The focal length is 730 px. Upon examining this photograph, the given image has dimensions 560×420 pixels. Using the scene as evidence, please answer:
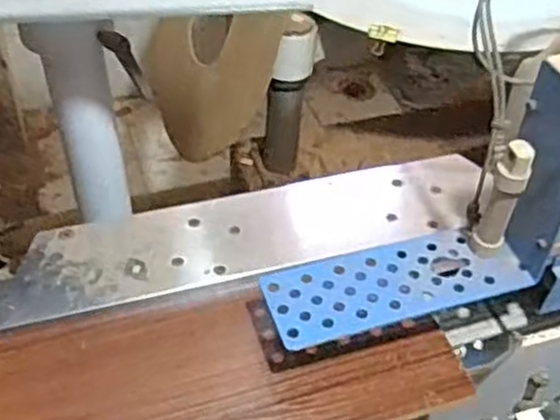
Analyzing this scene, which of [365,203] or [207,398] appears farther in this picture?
[365,203]

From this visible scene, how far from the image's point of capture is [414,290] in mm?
621

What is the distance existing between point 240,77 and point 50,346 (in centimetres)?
69.9

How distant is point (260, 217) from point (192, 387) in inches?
7.46

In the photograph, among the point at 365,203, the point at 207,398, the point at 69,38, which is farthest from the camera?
the point at 365,203

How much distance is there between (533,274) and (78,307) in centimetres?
40.0

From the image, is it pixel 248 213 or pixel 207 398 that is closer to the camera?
pixel 207 398

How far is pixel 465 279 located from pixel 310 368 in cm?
15.4

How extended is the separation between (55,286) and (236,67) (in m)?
0.65

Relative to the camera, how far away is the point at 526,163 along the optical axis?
580 millimetres

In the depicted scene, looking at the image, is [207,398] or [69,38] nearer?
[207,398]

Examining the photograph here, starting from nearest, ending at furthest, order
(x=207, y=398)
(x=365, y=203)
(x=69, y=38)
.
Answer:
(x=207, y=398) → (x=69, y=38) → (x=365, y=203)

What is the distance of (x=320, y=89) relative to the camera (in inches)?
102.98

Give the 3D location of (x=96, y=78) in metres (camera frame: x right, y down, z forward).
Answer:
(-0.181, -0.129, 0.726)

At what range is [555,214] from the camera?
0.59 metres

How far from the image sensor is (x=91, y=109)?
0.75 metres

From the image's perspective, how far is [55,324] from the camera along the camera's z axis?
64.0 centimetres

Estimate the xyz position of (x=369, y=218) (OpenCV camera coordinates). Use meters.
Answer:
(0.091, 0.009, 0.744)

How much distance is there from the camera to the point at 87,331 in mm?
639

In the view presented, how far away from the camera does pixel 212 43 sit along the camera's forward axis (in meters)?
1.36

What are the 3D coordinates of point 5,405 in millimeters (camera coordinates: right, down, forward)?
(-223, 159, 595)

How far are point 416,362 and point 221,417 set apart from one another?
17.2cm

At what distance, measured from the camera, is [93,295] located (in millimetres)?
652
